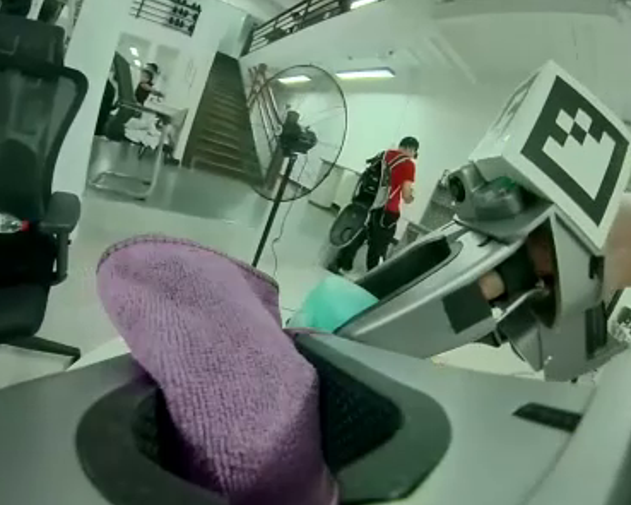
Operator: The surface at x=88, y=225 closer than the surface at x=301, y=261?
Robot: yep
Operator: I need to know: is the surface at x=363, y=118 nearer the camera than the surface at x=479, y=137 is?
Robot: nope
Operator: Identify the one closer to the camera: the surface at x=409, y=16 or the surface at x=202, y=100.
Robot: the surface at x=409, y=16
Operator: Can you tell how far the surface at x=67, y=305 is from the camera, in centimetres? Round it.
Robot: ~89 cm
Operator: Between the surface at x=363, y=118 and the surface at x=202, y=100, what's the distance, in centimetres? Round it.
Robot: ~263 cm
